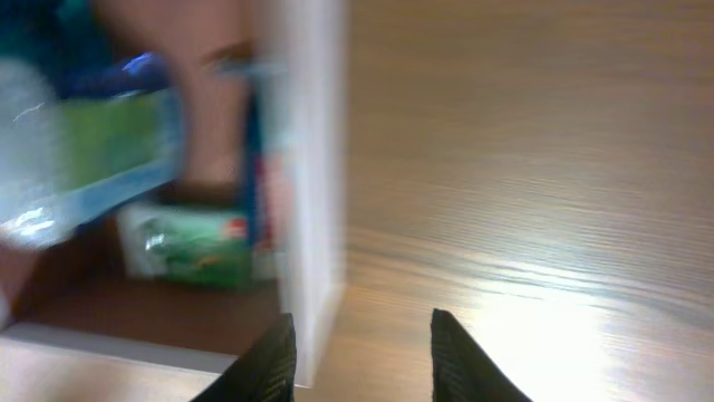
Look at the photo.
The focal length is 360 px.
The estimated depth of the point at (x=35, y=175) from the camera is 15 cm.
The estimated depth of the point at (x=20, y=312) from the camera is 23 cm.
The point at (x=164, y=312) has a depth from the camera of 24 cm.
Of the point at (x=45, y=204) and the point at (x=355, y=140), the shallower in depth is the point at (x=45, y=204).
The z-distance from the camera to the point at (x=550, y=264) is 23 cm.
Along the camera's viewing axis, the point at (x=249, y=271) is 26 cm out.
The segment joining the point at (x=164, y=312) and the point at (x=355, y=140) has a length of 17 cm.
